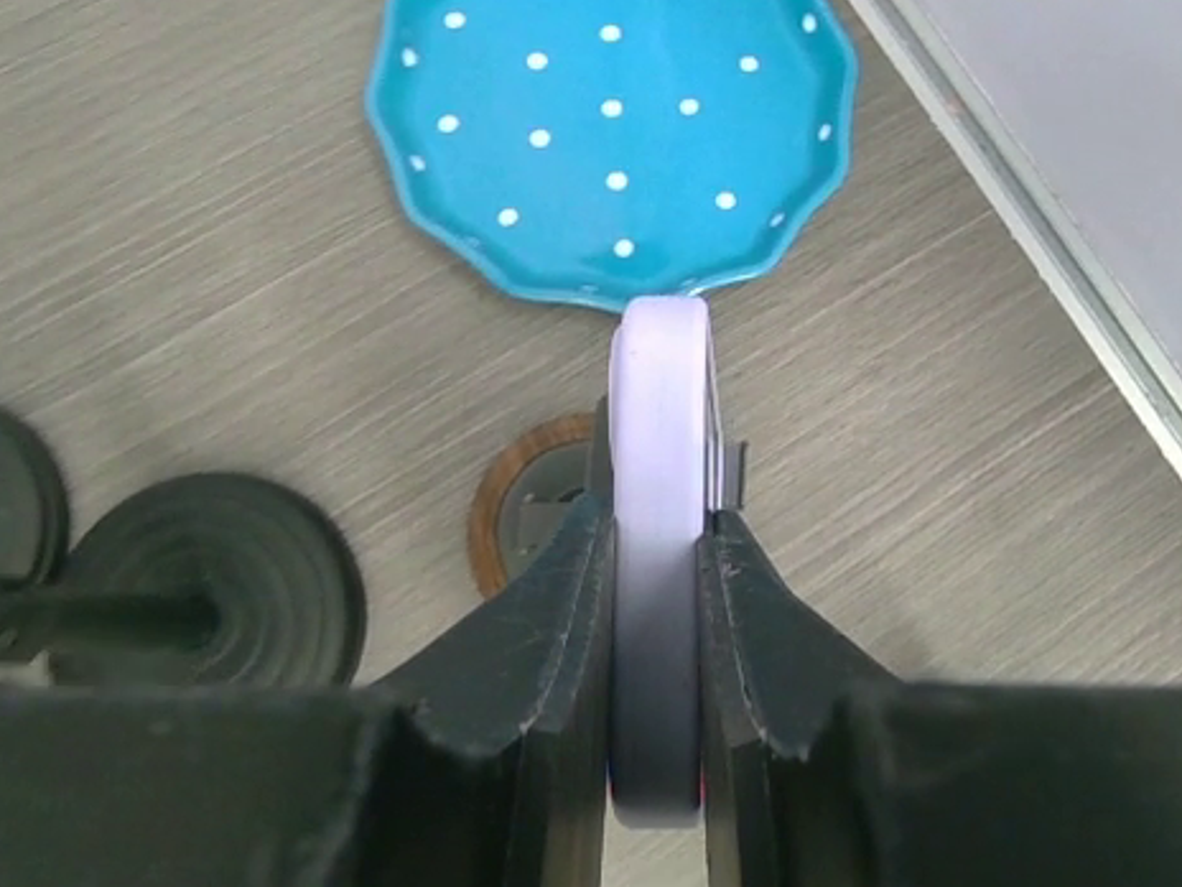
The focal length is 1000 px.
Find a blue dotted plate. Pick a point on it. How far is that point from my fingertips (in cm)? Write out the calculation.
Where the fingertips would meet: at (655, 530), depth ≈ 14.9 cm
Blue dotted plate: at (615, 72), depth ≈ 42.0 cm
Forward = object depth - fingertip depth = 42.0 - 14.9 = 27.1 cm
Right of the fingertips ≈ -2.2 cm
Down from the fingertips ≈ -16.0 cm
Straight-line distance = sqrt(forward^2 + right^2 + down^2) = sqrt(27.1^2 + (-2.2)^2 + (-16.0)^2) = 31.5 cm
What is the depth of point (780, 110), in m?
0.419
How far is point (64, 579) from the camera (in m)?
0.356
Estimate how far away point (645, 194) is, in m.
0.408
